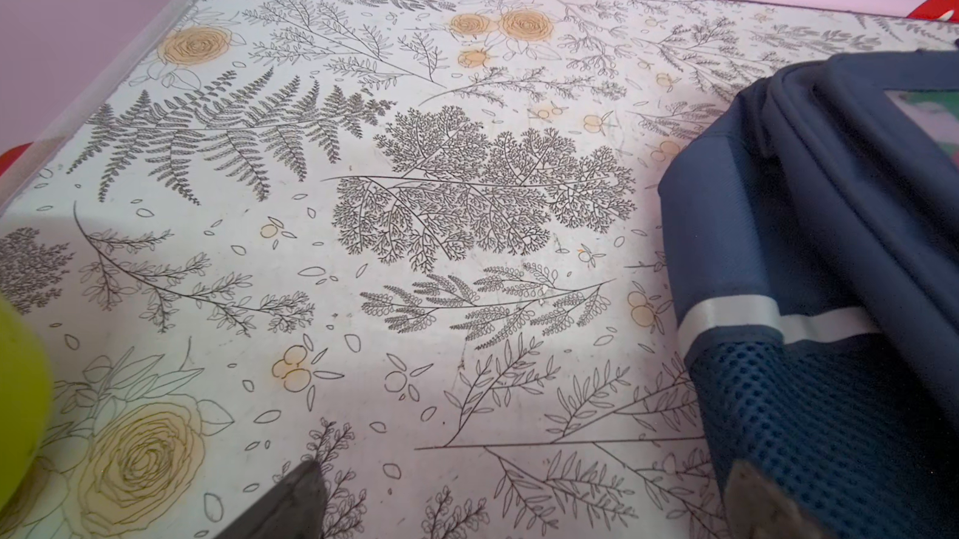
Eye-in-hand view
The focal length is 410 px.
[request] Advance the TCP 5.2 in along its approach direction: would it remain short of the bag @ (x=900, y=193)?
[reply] No.
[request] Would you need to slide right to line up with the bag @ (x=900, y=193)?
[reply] Yes.
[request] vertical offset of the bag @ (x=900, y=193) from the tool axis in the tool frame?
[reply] Up: 1.7 in.
